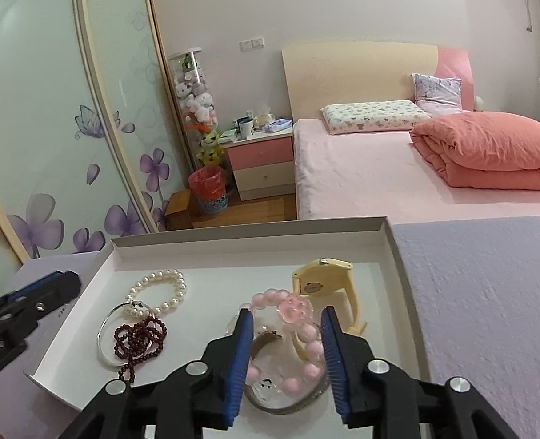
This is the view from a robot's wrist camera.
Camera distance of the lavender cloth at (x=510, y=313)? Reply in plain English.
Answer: 0.148 m, roughly.
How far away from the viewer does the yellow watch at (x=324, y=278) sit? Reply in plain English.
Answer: I'd say 0.199 m.
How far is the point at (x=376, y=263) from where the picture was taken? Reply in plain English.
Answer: It's roughly 0.232 m from the lens.
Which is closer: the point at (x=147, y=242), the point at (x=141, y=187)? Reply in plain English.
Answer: The point at (x=147, y=242), by the look of it.
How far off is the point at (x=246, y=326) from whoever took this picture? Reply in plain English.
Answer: I'd estimate 0.101 m.
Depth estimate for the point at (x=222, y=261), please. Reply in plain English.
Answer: The point at (x=222, y=261) sits about 0.276 m away.
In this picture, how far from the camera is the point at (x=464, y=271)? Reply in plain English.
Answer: I'd estimate 0.200 m.
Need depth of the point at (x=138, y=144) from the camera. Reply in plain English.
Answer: About 1.485 m.
